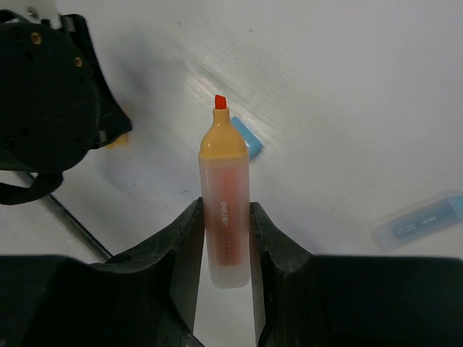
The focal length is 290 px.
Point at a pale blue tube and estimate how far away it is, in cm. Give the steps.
Position in the image: (423, 221)
Endpoints: (415, 209), (425, 235)
Apparent size = √((425 − 415)² + (235 − 209)²) = 28 px
Actual size ≈ 2.4 cm
Depth = focal length × actual size / apparent size = 290 × 2.4 / 28 = 24.9 cm
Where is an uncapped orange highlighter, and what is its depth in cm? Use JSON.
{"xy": [224, 167], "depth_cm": 13.0}
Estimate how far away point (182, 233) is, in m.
0.10
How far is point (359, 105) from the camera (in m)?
0.27
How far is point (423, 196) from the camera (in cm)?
26.3
